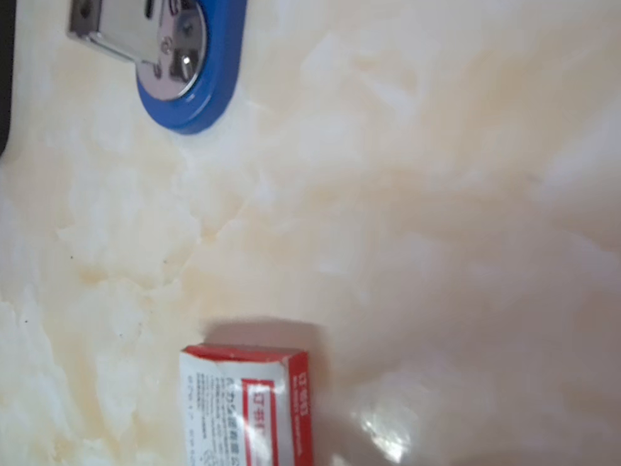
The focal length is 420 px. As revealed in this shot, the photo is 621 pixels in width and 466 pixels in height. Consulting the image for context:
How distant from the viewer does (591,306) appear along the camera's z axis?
0.081m

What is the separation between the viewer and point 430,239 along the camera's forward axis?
0.097 meters

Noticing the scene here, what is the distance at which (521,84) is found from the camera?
88 mm

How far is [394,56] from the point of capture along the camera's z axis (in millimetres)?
102

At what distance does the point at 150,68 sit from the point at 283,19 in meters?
0.043

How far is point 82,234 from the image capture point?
16.6 cm

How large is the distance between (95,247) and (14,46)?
9.7 centimetres

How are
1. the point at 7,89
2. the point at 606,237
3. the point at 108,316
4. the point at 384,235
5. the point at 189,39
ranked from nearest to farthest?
the point at 606,237
the point at 384,235
the point at 189,39
the point at 108,316
the point at 7,89

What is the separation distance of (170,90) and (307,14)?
4.5cm

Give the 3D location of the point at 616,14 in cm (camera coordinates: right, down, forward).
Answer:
(5.7, -3.7, 8.0)

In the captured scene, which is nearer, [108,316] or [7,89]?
[108,316]

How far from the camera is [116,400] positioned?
155 mm

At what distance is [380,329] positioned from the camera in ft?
0.336

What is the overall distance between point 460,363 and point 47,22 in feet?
0.635

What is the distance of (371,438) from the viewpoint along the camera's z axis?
103mm

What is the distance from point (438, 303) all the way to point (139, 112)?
0.378 ft

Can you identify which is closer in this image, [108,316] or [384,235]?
[384,235]

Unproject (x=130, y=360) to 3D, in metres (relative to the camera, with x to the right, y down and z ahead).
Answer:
(-0.065, 0.044, 0.151)

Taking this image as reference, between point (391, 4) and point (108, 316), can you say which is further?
point (108, 316)

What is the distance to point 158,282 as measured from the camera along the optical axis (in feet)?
0.471

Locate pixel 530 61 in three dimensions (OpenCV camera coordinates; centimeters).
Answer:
(4.5, -3.2, 8.7)

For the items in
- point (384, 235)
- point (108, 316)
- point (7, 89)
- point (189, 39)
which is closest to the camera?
point (384, 235)

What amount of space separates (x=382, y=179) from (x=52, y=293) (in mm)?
149
